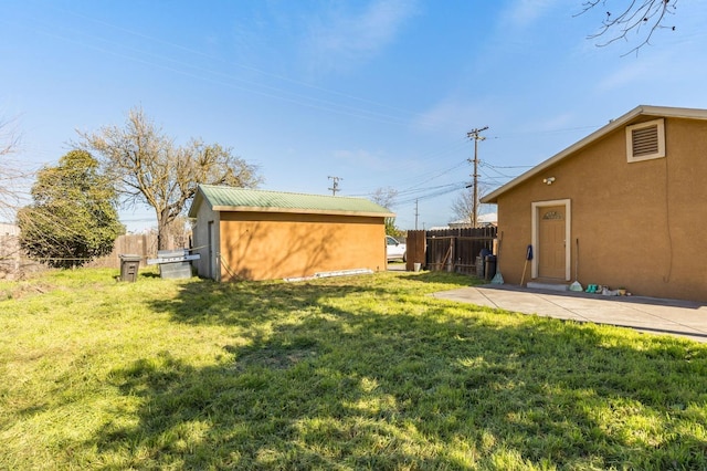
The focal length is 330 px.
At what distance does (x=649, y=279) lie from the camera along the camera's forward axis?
7039 millimetres

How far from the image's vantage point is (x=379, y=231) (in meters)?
14.1

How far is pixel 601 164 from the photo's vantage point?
7785 millimetres

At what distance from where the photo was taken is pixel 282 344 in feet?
14.1

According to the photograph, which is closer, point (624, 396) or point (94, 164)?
point (624, 396)

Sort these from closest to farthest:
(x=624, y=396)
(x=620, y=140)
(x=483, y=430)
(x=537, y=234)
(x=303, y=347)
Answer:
1. (x=483, y=430)
2. (x=624, y=396)
3. (x=303, y=347)
4. (x=620, y=140)
5. (x=537, y=234)

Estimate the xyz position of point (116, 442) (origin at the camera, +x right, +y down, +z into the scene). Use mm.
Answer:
(-1595, 1395, 2246)

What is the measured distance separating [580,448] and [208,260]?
11.5 metres

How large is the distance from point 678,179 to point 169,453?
9264mm

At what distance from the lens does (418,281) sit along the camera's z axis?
10.2 metres

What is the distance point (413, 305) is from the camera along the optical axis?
250 inches

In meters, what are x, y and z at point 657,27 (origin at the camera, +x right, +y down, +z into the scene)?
(3.17, -2.17, 3.47)

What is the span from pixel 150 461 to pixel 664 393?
12.7ft

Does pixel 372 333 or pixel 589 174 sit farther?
pixel 589 174

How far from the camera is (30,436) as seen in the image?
7.57 ft

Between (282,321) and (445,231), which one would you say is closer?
(282,321)

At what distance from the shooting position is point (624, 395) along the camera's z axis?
2738mm

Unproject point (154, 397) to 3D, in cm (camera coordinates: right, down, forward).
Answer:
(-172, 140, 288)

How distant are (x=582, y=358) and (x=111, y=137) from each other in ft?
68.2

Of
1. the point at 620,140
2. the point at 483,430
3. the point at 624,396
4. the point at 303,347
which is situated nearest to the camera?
the point at 483,430

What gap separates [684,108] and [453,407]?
761 centimetres

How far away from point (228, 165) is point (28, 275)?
11.7 m

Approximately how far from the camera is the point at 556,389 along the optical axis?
9.35 ft
